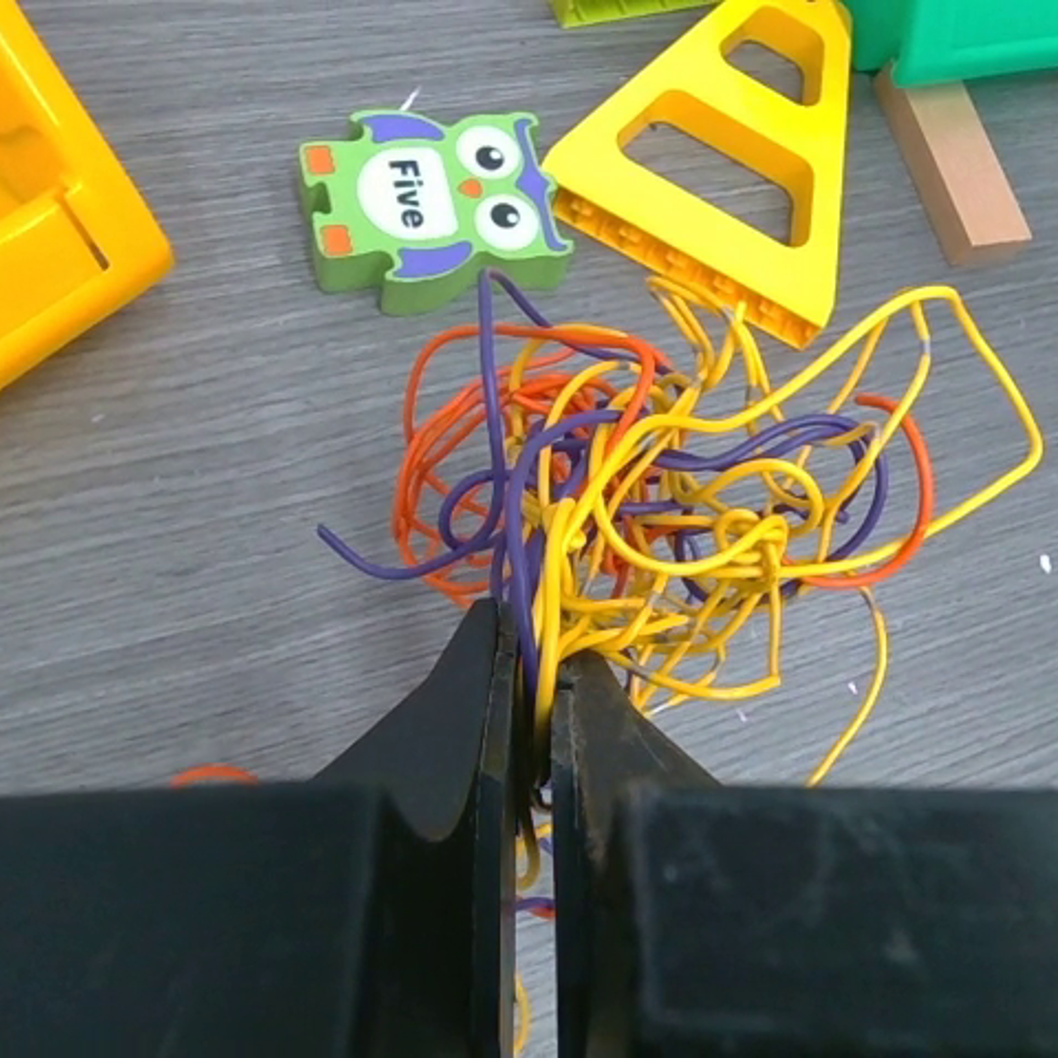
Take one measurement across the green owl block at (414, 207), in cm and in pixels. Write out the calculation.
Physical size ≈ 6.8 cm
Edges: (311, 228), (549, 181)
Size in the image = √((549 - 311)² + (228 - 181)²) = 243 px
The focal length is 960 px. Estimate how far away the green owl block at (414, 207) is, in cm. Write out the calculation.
Depth = focal length · physical size / size in the image = 960 · 6.8 / 243 = 26.9 cm
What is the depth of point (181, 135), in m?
0.267
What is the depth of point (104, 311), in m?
0.220
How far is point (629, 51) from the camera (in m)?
0.313
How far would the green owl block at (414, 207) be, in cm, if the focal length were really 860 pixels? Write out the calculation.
Depth = focal length · physical size / size in the image = 860 · 6.8 / 243 = 24.1 cm
